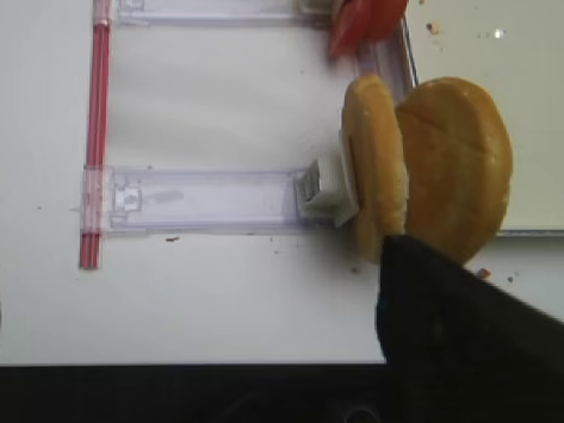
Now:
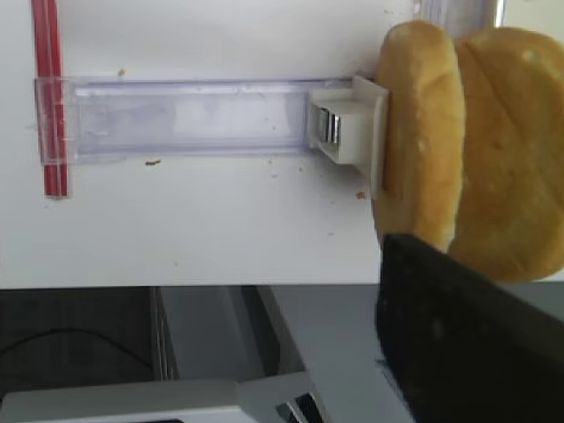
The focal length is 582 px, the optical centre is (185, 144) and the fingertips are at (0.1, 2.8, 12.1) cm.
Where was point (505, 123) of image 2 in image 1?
[432, 131]
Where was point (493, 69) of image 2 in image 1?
[415, 107]
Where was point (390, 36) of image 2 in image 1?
[345, 94]
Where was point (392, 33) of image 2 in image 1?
[346, 91]
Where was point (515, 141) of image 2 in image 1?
[440, 136]
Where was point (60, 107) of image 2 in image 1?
[100, 186]
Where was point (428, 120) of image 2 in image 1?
[373, 114]
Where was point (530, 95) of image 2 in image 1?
[441, 103]
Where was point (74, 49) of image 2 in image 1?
[116, 151]
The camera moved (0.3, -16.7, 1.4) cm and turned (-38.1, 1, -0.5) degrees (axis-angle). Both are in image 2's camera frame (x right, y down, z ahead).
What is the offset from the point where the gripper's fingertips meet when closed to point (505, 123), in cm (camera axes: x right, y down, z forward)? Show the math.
Same point in image 1: (432, 131)
Lens distortion: small
Corrected for the turn = (432, 131) rotated by (38.1, -1, 0.5) degrees = (491, -328)
Parallax in y = -328 - 123 = -451 px
Pixels from centre = -328 - 144 = -472 px
Depth = (focal length · move down - pixels from centre · move ahead) / parallax = (582 · (-16.7) - (-472) · 1.4) / (-451) = (-9719.4 - (-660.8)) / (-451) = -9058.6 / (-451) = 20.1 cm
Right of the camera ≈ 10.9 cm
Down from the camera ≈ -0.7 cm
From the fingertips = (right, down, depth) - fingertips = (10.9, -0.7, 20.1) - (0.1, 2.8, 12.1) = (10.8, -3.5, 8.0) cm
Between the fingers? no
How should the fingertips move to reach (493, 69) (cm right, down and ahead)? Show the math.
Same point in image 1: (415, 107)
Lens distortion: small
Corrected for the turn = (415, 107) rotated by (38.1, -1, 0.5) degrees = (480, -369)
Parallax in y = -369 - 69 = -438 px
Pixels from centre = -369 - 144 = -513 px
Depth = (focal length · move down - pixels from centre · move ahead) / parallax = (582 · (-16.7) - (-513) · 1.4) / (-438) = (-9719.4 - (-718.2)) / (-438) = -9001.2 / (-438) = 20.6 cm
Right of the camera ≈ 10.8 cm
Down from the camera ≈ -2.6 cm
From the fingertips = (right, down, depth) - fingertips = (10.8, -2.6, 20.6) - (0.1, 2.8, 12.1) = (10.7, -5.4, 8.5) cm
Between the fingers? no
